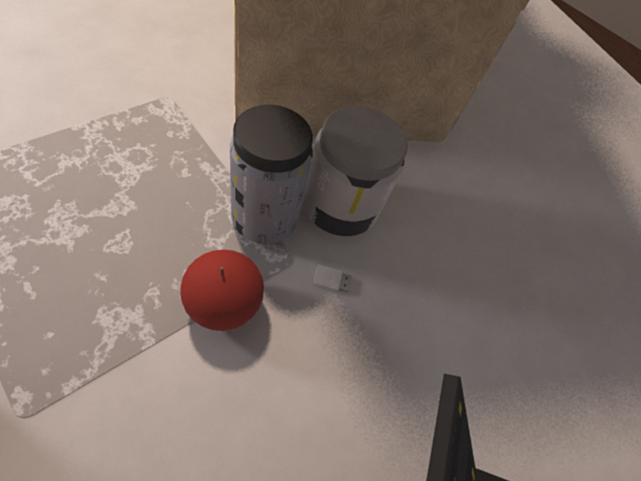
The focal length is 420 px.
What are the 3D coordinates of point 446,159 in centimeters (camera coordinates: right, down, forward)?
(16.6, -10.8, 55.2)

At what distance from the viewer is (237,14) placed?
38.9cm

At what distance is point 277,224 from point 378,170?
0.110 meters

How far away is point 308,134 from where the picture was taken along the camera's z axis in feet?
1.152

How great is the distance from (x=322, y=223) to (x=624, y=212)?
1.391ft

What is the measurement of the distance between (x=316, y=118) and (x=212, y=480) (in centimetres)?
38.6

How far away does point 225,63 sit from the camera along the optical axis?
0.570 m

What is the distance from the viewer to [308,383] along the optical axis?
378 millimetres

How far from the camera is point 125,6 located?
0.594m

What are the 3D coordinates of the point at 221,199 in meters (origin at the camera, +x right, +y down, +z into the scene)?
(-0.108, -0.045, 0.460)

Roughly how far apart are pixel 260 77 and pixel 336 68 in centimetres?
8.1

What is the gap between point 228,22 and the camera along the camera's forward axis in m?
0.615

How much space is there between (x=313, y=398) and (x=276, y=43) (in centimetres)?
33.8

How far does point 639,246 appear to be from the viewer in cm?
53.3

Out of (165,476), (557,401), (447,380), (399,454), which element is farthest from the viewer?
(557,401)

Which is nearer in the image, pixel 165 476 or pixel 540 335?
pixel 165 476

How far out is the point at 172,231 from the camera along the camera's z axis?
1.411ft

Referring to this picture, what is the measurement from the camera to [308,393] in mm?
374

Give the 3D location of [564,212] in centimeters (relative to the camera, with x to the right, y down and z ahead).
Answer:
(31.8, -3.6, 54.0)

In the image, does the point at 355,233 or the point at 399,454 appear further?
the point at 355,233

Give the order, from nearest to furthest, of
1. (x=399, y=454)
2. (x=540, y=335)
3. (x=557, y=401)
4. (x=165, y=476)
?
(x=165, y=476) → (x=399, y=454) → (x=557, y=401) → (x=540, y=335)

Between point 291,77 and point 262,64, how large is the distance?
0.114ft
